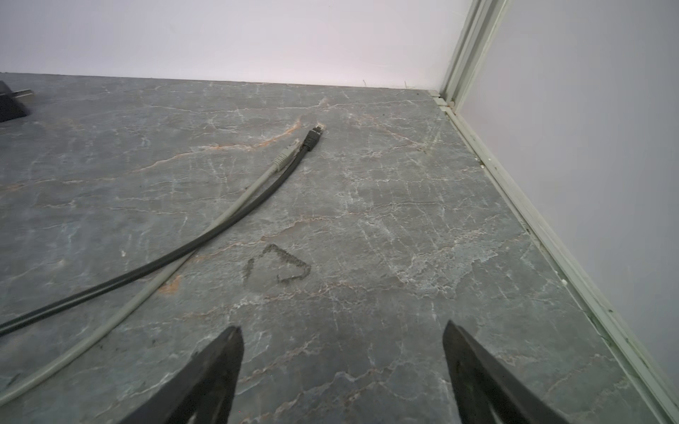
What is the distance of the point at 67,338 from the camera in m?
0.144

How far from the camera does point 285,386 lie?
0.455ft

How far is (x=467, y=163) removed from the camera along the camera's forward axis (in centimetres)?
28.8

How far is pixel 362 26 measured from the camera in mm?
367

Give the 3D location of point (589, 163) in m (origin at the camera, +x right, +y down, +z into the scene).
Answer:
(0.259, -0.040, 0.250)

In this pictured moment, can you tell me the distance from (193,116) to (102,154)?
0.097 m

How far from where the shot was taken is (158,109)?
29.9 cm

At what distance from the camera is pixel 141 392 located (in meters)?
0.131

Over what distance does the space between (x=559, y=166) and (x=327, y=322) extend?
312 millimetres

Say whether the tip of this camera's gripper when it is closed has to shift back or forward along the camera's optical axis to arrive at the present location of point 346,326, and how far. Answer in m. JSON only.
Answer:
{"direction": "forward", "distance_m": 0.068}

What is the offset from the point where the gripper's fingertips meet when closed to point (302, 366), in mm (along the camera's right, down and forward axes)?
(-24, 43, 51)

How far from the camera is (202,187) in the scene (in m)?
0.227

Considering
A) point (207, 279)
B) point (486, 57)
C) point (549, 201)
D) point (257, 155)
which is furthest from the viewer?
point (486, 57)

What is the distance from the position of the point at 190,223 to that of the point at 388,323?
0.176 meters

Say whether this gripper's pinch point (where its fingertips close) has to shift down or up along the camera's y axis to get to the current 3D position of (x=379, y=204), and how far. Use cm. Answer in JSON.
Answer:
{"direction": "up", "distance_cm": 5.0}

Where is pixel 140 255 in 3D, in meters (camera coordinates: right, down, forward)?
(-0.153, 0.037, 0.179)

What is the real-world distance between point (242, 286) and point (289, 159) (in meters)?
0.133

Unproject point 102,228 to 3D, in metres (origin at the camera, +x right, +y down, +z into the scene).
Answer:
(-0.194, 0.018, 0.191)

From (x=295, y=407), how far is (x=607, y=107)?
36.2cm

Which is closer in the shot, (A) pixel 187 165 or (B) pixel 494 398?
(B) pixel 494 398

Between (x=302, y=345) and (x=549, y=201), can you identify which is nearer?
(x=302, y=345)

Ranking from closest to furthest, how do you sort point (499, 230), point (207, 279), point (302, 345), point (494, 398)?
point (494, 398) → point (302, 345) → point (207, 279) → point (499, 230)

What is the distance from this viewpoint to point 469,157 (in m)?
0.297

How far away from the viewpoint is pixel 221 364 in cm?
8.0

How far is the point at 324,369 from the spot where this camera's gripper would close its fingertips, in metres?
0.069

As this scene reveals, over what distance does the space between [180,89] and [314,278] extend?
32.7 cm

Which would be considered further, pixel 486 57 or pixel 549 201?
pixel 486 57
